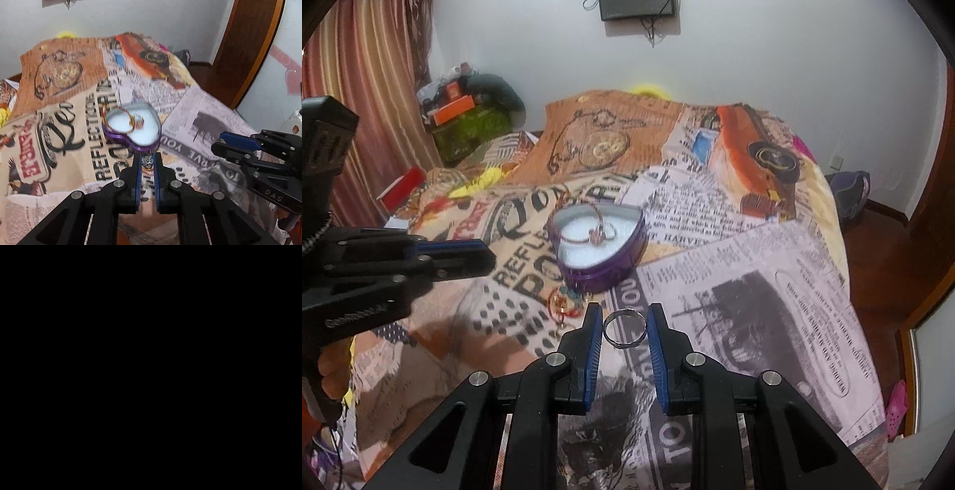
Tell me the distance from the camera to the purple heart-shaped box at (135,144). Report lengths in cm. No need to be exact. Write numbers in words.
twenty centimetres
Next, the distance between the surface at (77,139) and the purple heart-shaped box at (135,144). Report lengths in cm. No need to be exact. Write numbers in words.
eleven centimetres
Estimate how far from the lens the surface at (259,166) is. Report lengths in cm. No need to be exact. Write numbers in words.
ten centimetres
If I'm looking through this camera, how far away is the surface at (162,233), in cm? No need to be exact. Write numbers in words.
twelve centimetres
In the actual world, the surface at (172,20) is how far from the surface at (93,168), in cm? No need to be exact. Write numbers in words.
one hundred seventy centimetres
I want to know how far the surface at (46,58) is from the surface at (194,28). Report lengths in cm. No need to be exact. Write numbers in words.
one hundred seventy-five centimetres
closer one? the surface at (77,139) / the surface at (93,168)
the surface at (93,168)
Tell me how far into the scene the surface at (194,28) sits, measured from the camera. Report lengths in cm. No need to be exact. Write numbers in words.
one hundred forty-four centimetres
